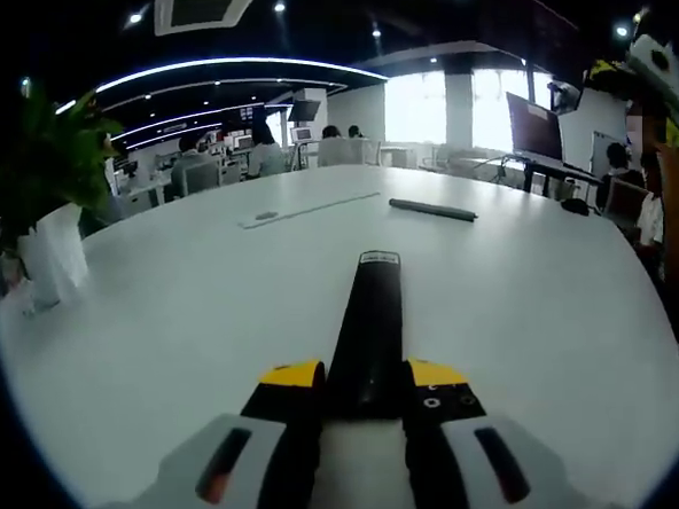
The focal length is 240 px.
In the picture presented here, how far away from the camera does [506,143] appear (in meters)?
3.189

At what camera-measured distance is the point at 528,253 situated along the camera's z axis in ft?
0.742

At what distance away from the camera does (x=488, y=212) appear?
371mm

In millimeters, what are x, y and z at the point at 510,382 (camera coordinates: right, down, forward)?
(95, 73, 96)

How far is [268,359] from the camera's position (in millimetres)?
133

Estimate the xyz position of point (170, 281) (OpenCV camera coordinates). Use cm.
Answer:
(-19.0, 2.9, 22.1)

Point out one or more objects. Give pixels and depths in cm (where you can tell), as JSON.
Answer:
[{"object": "long black remote", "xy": [367, 334], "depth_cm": 12.5}, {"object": "white table", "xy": [204, 311], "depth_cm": 17.5}, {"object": "slim dark laser pointer", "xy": [432, 210], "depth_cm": 36.1}, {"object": "flat white strip", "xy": [307, 211], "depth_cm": 40.7}, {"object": "potted plant", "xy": [49, 196]}]

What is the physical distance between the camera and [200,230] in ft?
1.201

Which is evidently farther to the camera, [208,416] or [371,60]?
[371,60]

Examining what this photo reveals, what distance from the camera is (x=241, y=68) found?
3543mm

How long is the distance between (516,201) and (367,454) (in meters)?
0.605

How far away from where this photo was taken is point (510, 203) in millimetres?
435

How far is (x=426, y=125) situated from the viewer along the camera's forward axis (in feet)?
13.941

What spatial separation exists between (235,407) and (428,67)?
18.358ft

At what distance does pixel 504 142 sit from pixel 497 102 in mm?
797

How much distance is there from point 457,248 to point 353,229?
134 mm

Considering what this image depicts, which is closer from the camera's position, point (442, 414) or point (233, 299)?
point (442, 414)
